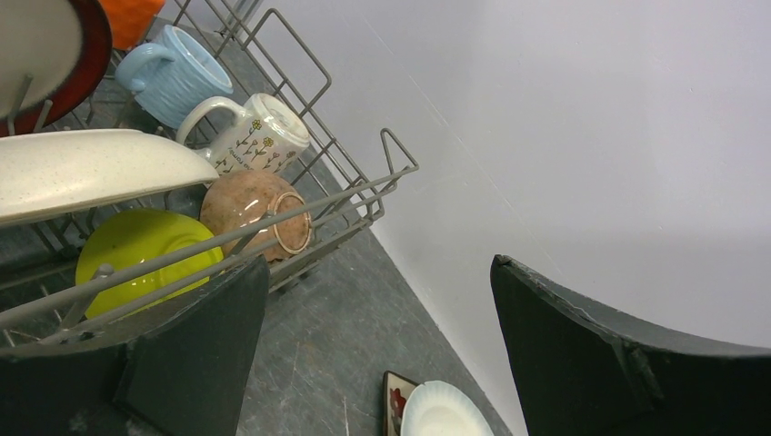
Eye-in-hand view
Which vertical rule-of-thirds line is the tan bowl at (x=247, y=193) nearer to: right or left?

Left.

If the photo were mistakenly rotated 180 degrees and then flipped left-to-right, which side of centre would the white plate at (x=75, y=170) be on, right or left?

Left.

